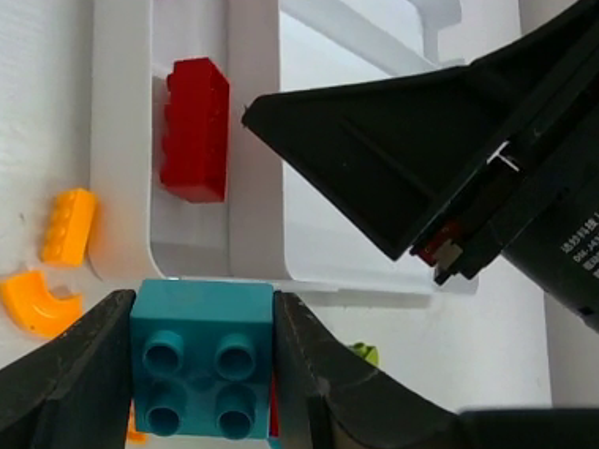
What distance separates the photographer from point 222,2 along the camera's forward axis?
0.35 metres

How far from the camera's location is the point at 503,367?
645 millimetres

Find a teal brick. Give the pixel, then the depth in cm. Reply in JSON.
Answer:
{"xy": [199, 362], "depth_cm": 13.0}

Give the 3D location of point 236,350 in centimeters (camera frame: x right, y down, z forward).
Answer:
(-1.4, 2.7, 13.1)

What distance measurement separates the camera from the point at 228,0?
0.35 metres

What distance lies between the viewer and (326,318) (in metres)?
0.40

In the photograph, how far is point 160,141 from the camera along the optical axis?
30.2 centimetres

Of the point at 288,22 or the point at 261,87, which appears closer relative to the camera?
the point at 261,87

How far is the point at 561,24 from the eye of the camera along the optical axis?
0.646ft

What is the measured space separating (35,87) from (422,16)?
1.335 feet

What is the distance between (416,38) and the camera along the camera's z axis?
0.56 meters

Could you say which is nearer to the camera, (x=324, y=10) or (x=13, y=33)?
(x=13, y=33)

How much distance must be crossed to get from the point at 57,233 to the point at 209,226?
0.312 ft

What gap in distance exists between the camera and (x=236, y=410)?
0.13 m

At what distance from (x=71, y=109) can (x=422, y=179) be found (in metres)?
0.16

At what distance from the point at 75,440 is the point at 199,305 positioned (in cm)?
5.4

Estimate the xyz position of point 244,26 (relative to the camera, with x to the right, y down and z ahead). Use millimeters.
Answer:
(-31, -111, 346)
